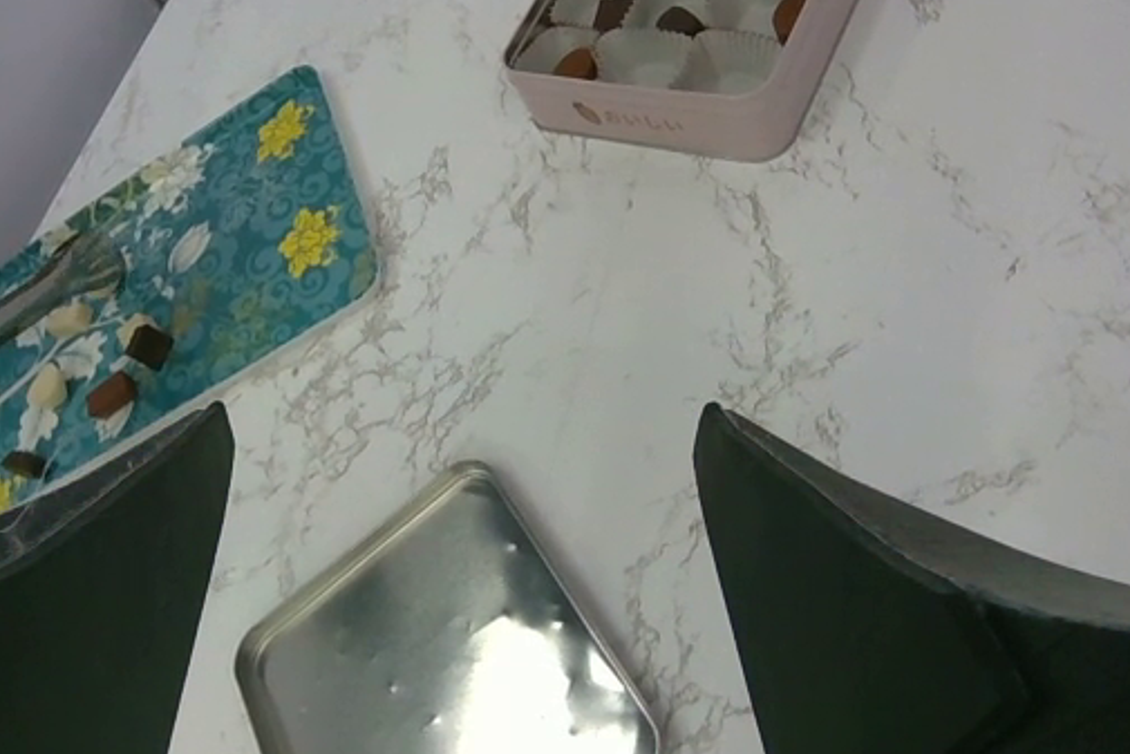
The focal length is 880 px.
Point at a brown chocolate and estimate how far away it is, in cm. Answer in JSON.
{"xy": [113, 392], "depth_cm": 63.1}
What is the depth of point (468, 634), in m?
0.45
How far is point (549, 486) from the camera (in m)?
0.47
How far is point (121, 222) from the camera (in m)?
0.76
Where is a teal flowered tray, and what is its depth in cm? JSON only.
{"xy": [242, 231], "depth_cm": 67.5}
